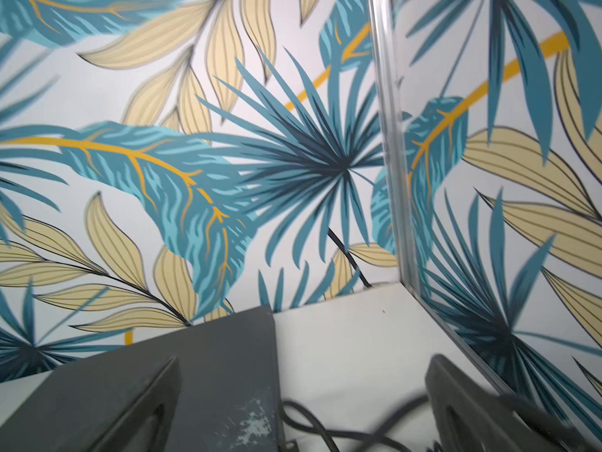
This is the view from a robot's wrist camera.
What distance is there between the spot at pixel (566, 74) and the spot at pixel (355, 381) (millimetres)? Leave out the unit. 412
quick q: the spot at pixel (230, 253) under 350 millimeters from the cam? no
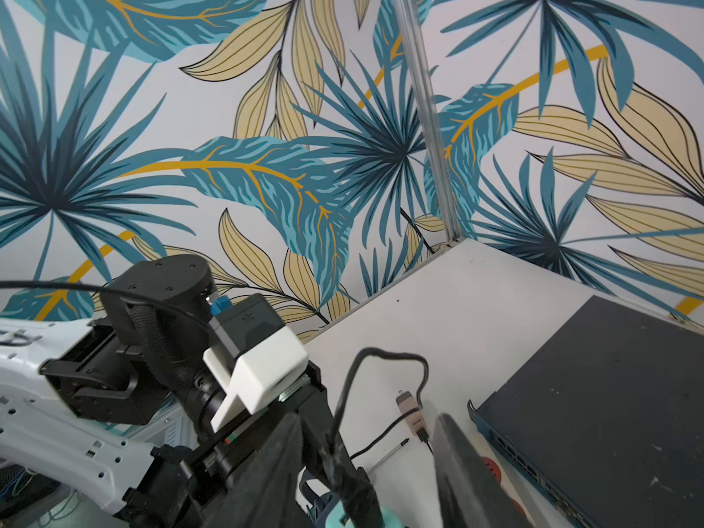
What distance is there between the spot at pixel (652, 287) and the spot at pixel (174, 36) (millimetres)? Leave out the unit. 893
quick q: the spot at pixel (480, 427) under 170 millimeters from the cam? no
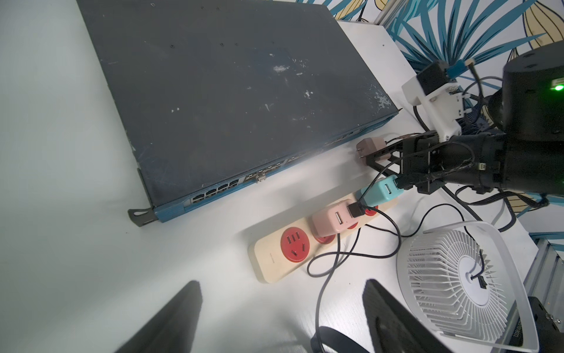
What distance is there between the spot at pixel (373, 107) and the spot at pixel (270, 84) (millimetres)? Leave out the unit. 202
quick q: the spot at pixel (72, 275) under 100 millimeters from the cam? no
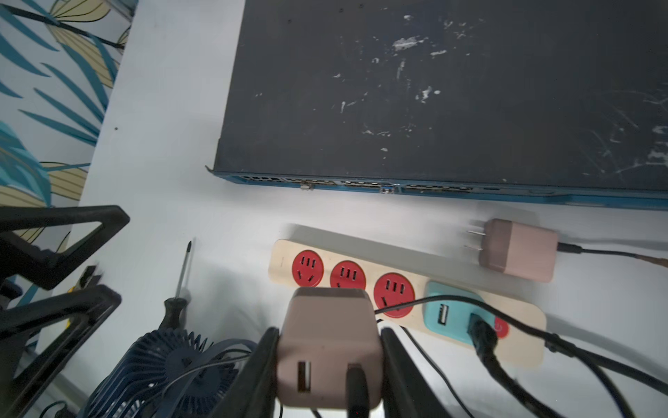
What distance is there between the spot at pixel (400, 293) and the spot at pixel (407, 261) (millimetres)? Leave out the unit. 40
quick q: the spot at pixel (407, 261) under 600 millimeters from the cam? yes
